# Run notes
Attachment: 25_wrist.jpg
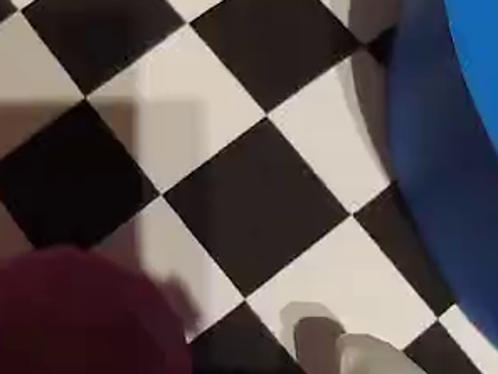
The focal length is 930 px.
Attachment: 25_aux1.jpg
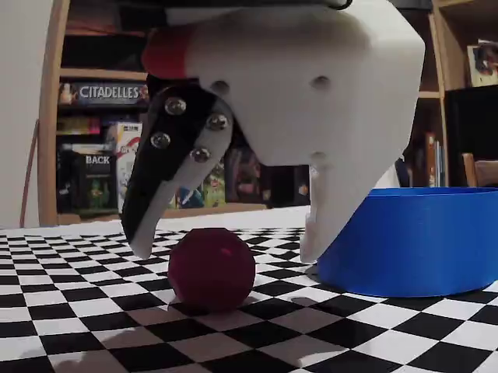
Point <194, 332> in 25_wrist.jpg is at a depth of five inches.
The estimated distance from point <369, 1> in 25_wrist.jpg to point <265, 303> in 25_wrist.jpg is two inches.
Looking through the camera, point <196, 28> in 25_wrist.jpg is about six inches away.
